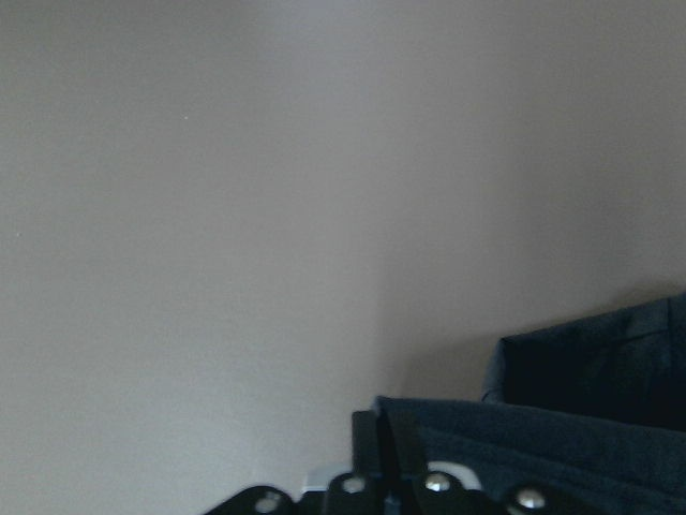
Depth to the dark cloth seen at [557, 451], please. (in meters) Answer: 0.197 meters
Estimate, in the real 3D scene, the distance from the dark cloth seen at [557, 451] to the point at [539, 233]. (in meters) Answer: 0.121 meters
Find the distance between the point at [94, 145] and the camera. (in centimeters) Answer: 30.5 centimeters
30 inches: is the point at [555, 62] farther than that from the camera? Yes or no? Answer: no
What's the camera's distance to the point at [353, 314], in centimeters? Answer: 27.4 centimeters
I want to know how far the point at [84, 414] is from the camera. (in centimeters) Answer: 25.9 centimeters
